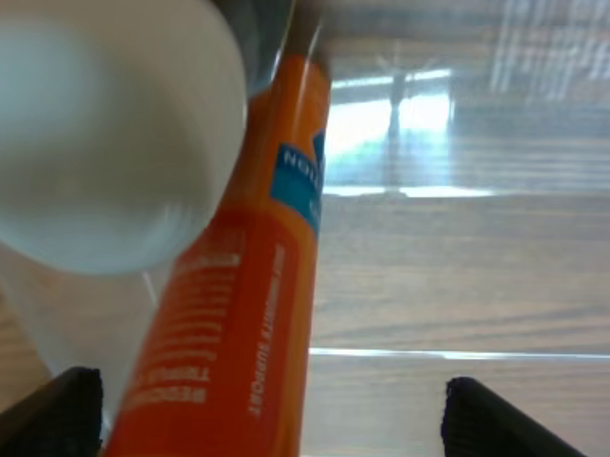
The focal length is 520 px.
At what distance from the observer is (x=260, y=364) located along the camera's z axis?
0.258 feet

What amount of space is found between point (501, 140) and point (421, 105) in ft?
0.10

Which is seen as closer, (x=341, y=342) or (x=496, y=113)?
(x=496, y=113)

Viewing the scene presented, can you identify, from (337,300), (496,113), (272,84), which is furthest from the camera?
(337,300)

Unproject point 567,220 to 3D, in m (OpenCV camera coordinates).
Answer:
(0.094, -0.003, 0.193)

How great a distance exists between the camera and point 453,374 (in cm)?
25.4

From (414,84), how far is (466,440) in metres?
0.11

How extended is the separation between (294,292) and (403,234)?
114mm

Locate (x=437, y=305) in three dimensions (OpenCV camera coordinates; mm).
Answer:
(55, 32, 223)

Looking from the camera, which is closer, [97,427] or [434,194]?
[97,427]

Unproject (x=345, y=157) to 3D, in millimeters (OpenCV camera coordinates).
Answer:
(14, -24, 179)

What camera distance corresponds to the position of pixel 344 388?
0.868ft

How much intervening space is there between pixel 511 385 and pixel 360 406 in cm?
7.4

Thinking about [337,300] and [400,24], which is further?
[337,300]

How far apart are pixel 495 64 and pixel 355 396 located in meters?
0.18

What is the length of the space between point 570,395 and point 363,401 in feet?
0.32

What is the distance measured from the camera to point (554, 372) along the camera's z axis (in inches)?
9.82

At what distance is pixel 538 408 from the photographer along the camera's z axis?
26.7 centimetres

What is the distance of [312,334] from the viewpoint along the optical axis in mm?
239

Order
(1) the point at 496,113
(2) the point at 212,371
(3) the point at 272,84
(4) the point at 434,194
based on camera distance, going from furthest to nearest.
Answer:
(4) the point at 434,194, (1) the point at 496,113, (3) the point at 272,84, (2) the point at 212,371

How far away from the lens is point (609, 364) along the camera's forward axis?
0.24 metres

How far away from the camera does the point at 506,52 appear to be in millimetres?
154

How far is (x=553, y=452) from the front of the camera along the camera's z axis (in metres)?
0.07
